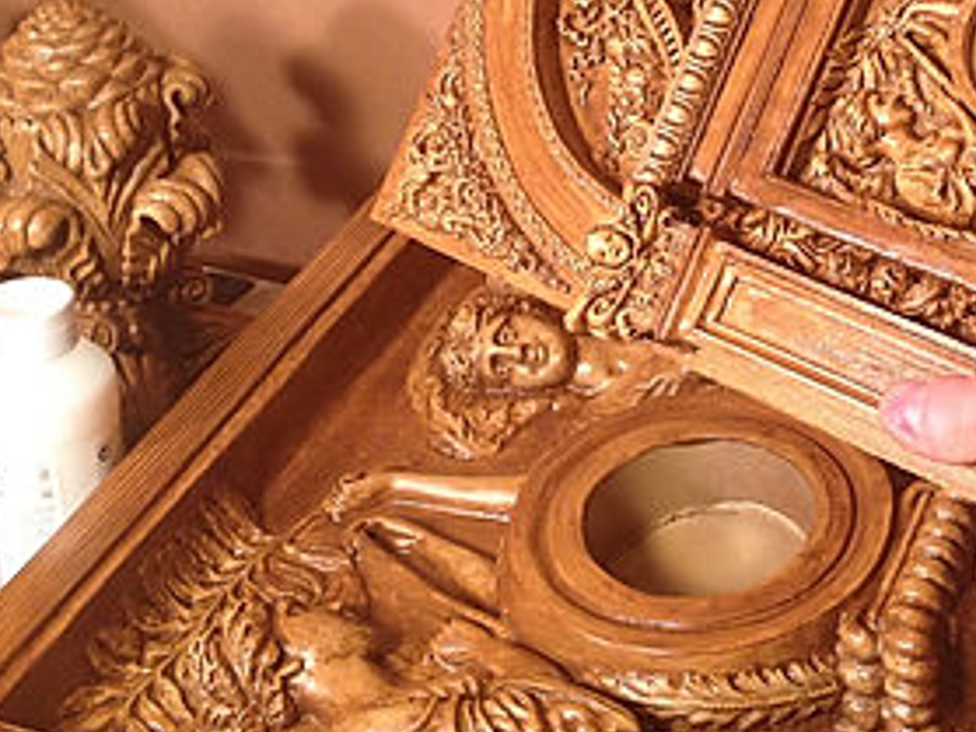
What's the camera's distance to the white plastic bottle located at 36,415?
92.6 cm

